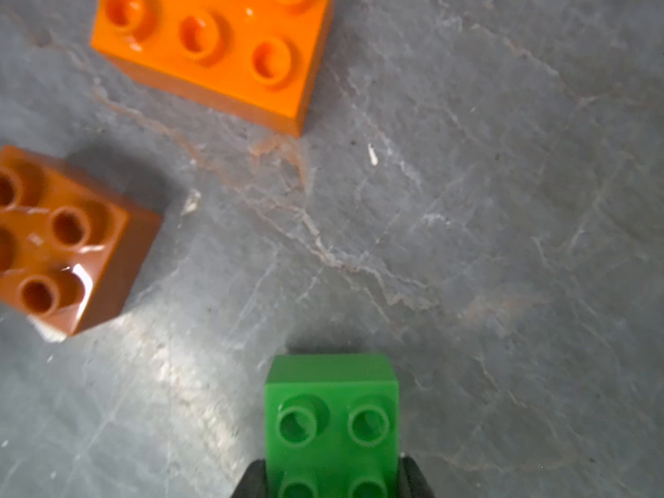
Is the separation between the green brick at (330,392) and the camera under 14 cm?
yep
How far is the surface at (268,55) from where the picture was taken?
I'd say 8.4 cm.
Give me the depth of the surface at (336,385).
The camera is 8.1 cm from the surface at (336,385).
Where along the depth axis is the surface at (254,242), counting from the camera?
10.4 cm or so.
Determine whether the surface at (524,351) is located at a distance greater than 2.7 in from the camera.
yep
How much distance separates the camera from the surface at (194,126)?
Maybe 10.3 cm.
